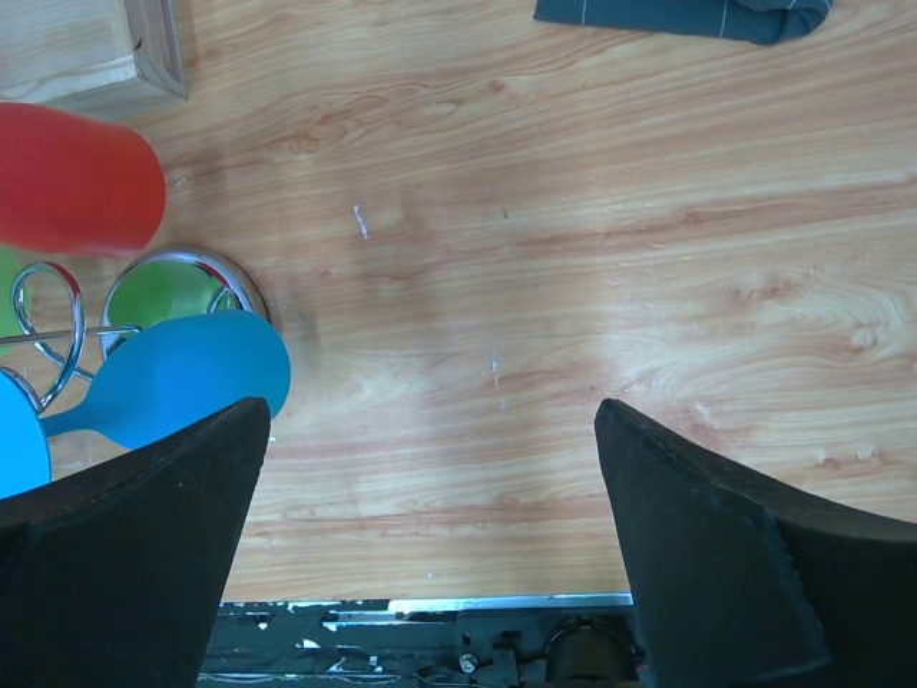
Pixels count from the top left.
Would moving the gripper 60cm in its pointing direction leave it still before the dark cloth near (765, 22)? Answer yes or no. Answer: no
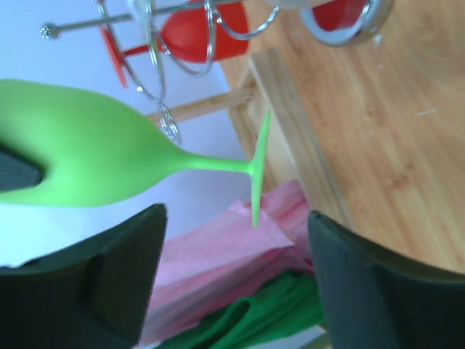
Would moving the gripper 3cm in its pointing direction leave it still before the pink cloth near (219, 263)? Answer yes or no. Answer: yes
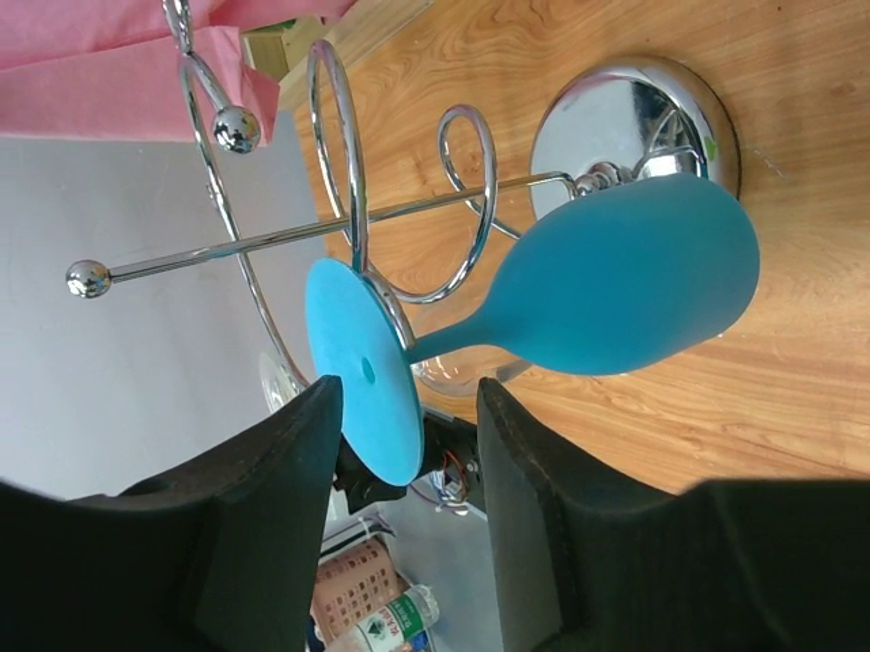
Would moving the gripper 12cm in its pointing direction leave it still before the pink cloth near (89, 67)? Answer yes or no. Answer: yes
